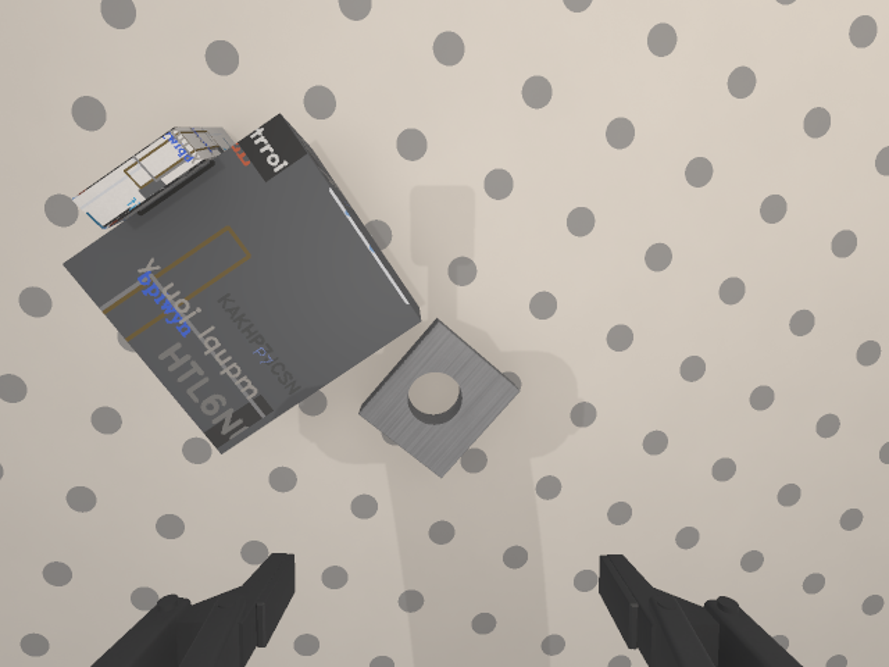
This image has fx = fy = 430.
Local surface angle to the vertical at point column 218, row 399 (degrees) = 90
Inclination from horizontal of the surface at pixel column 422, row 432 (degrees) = 0
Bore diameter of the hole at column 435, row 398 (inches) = 1.2
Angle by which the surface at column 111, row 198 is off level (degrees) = 19
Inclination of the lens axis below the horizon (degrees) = 79
